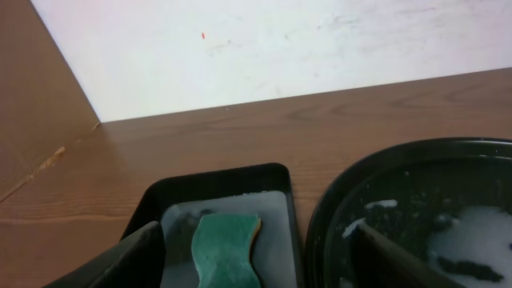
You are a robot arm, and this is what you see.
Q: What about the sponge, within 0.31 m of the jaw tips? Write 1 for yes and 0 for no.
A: 1
